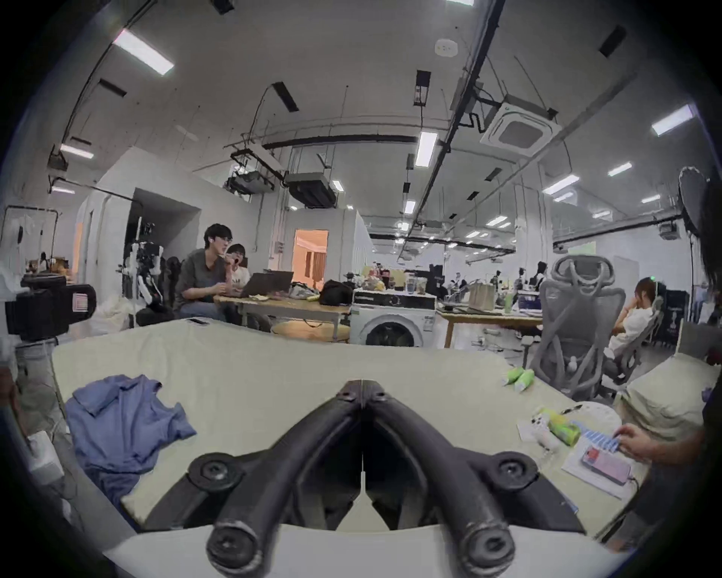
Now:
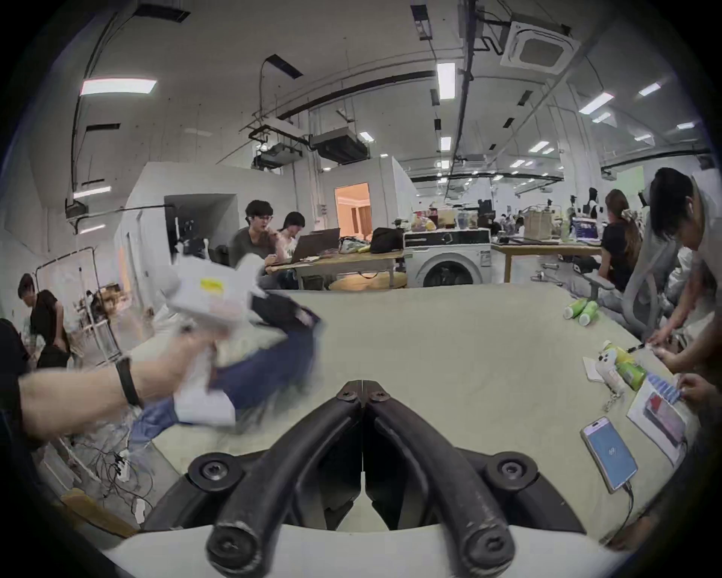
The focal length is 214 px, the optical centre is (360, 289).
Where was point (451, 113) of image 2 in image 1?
[422, 179]
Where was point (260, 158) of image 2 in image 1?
[233, 180]
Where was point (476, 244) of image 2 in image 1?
[421, 310]
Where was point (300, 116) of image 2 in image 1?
[283, 151]
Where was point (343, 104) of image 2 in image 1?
[325, 150]
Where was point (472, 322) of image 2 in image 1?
[410, 384]
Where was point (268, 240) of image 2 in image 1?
[221, 267]
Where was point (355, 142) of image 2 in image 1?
[327, 188]
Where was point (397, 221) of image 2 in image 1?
[349, 275]
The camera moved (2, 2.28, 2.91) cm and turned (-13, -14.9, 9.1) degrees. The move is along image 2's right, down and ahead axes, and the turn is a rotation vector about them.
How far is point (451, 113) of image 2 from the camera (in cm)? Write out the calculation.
Match in image 1: (422, 179)
Lens distortion: too large to triangulate
Depth ≈ 542.7 cm
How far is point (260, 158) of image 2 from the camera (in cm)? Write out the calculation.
Match in image 1: (233, 180)
Lens distortion: too large to triangulate
Depth ≈ 478.9 cm
